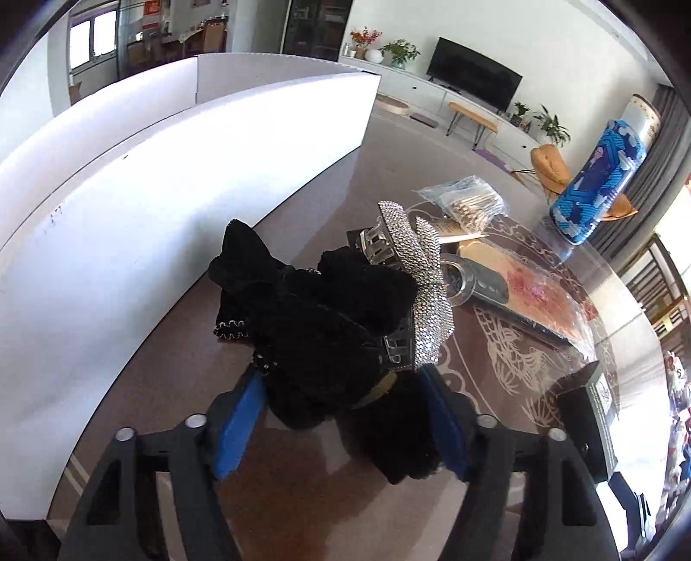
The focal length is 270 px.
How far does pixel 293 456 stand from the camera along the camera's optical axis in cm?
11.4

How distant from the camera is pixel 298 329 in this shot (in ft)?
0.343

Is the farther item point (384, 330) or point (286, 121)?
point (286, 121)

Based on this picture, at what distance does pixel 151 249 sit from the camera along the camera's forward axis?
10.2 centimetres

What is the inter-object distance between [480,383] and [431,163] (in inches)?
11.61

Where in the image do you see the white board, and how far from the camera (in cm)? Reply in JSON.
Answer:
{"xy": [181, 172], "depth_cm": 9.5}

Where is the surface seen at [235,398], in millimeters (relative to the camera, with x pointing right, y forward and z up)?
(-37, 86, -36)

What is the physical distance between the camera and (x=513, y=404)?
0.149 metres

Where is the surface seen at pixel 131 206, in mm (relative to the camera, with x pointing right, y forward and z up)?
(-83, 78, 37)

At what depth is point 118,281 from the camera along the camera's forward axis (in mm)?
89

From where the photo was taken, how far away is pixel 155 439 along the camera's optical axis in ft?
0.207

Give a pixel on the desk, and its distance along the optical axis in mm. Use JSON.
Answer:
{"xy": [345, 508], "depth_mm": 102}

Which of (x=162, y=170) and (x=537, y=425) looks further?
(x=537, y=425)

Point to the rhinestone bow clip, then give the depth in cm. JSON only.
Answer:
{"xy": [421, 294], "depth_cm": 12.0}

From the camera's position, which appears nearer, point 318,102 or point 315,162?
point 318,102

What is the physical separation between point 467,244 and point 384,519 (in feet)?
0.700

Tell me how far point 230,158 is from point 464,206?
19.5cm

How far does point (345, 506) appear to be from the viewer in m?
0.103

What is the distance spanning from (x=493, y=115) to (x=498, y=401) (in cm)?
274.8

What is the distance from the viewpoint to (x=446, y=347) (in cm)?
16.4
